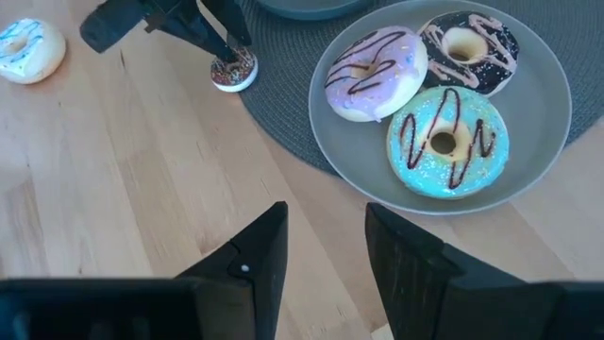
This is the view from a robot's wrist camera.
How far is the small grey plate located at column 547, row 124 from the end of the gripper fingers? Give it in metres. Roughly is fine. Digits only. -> 0.22
